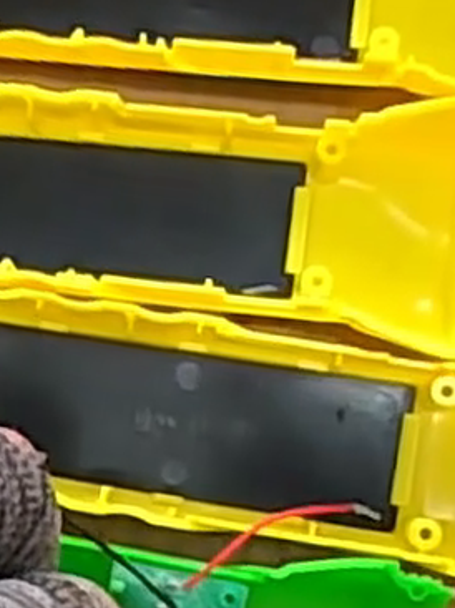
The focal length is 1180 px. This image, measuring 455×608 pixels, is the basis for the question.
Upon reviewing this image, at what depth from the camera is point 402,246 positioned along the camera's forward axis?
0.876 feet

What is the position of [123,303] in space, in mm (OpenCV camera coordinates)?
(-21, 0, 240)

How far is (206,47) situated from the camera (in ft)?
0.845

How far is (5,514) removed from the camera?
0.165 meters

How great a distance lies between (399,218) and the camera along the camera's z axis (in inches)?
10.41

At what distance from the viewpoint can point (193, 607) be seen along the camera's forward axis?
21.9 centimetres

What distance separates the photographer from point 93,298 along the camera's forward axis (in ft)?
0.787

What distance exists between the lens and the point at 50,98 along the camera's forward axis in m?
0.253

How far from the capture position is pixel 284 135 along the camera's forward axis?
0.828 ft

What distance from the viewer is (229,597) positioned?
220 mm
